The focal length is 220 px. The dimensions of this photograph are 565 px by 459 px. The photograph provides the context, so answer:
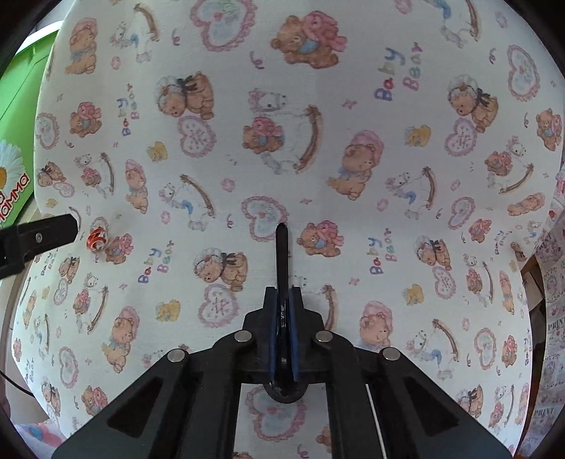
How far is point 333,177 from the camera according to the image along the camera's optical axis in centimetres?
12.7

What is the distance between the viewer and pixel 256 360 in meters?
0.069

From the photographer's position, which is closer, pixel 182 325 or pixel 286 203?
pixel 182 325

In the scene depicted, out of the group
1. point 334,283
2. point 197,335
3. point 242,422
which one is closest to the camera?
point 242,422

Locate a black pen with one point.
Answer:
(281,254)

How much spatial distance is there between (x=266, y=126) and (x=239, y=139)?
18mm

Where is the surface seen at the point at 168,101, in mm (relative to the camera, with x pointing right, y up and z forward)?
(-66, 79, 95)

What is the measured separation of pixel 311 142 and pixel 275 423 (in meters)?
0.156

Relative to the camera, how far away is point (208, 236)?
15.4cm

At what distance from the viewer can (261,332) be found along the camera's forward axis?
84 millimetres

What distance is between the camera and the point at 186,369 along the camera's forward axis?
0.199 ft

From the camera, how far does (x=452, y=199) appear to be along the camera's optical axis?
13.0cm

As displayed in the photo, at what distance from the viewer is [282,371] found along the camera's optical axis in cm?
8.4

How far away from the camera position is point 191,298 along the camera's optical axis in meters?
0.128

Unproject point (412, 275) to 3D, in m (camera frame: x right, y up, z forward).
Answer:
(0.096, -0.028, 0.138)

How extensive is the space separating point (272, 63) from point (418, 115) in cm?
8.2

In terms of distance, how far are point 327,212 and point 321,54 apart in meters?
0.102
